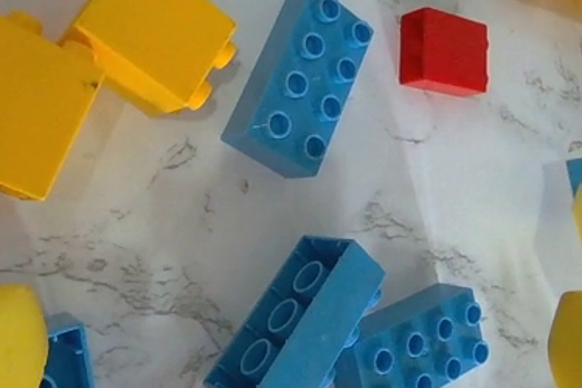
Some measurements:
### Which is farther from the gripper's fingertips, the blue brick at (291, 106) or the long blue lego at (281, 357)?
the blue brick

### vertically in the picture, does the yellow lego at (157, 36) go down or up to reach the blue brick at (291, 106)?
down

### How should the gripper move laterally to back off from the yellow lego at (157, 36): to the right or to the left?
right

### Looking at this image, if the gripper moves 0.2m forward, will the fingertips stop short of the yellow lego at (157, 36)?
no

